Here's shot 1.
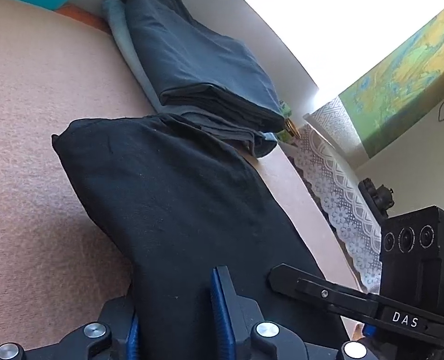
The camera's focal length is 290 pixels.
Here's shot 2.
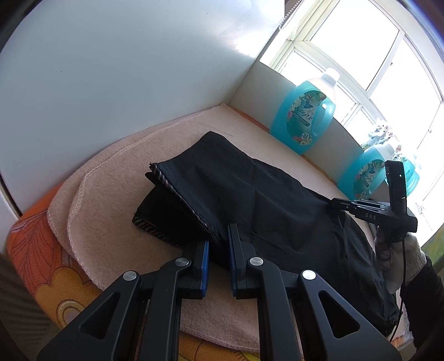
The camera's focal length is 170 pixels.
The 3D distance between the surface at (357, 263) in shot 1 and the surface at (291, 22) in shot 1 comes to 90.2 cm.
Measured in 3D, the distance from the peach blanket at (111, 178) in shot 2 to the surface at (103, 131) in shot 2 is 5.2 cm.
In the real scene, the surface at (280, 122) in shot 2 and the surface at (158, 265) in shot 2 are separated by 50.3 cm, point to point.
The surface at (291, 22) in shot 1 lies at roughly 72.0 cm from the camera.
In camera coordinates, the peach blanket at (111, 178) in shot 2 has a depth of 12.8 cm.
